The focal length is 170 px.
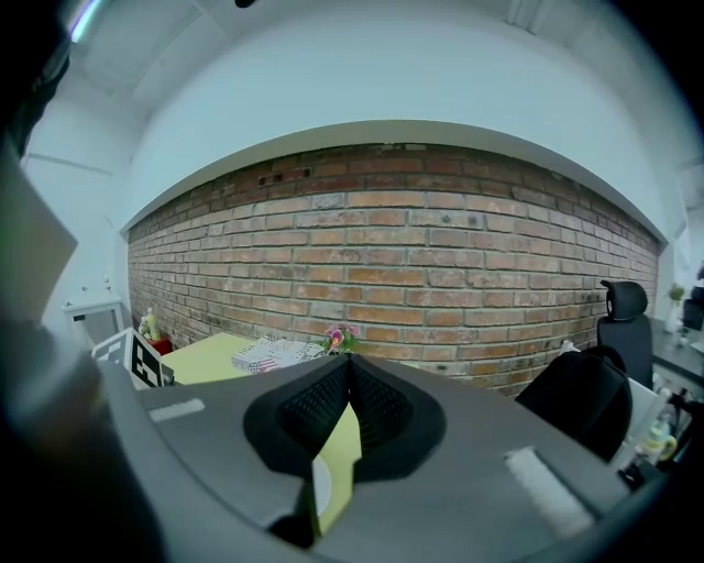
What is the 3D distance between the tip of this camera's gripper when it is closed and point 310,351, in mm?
429

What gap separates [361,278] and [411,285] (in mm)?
150

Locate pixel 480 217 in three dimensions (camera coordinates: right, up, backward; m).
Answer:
(0.387, 0.183, -0.415)

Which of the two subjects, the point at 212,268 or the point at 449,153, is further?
the point at 212,268

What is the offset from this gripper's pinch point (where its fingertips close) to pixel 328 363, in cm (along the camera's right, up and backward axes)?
(-0.8, 0.0, 1.2)

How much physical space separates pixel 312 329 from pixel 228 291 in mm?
405

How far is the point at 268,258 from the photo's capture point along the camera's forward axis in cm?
54.8

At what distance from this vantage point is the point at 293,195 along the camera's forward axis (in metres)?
0.519

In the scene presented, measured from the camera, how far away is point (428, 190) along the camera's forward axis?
439 millimetres

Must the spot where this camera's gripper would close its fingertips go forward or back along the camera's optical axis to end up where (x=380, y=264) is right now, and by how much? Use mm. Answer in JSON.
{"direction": "forward", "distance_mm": 374}

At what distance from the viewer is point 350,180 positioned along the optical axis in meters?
0.480

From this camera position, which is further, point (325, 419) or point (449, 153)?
point (449, 153)

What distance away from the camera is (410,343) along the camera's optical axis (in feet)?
1.566

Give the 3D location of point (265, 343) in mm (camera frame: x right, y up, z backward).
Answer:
(-290, -222, -500)

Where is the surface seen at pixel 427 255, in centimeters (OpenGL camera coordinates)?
(21.6, 6.3, -45.3)

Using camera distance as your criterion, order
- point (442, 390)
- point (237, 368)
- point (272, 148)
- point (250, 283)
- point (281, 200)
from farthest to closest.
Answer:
point (250, 283) → point (281, 200) → point (272, 148) → point (237, 368) → point (442, 390)

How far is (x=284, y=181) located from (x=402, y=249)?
18.43 inches

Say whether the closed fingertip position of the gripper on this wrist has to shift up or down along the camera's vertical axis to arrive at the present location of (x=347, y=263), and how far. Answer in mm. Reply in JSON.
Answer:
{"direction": "up", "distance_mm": 96}

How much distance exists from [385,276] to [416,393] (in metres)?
0.427

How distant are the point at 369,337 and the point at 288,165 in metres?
0.656

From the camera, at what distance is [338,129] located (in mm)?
360

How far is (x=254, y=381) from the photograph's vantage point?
0.209 ft

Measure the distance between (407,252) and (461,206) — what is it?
0.222 m

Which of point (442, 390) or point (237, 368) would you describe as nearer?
point (442, 390)

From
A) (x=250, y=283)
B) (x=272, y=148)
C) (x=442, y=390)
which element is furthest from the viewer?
(x=250, y=283)

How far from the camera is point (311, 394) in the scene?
0.068m

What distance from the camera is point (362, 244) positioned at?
48.7 cm
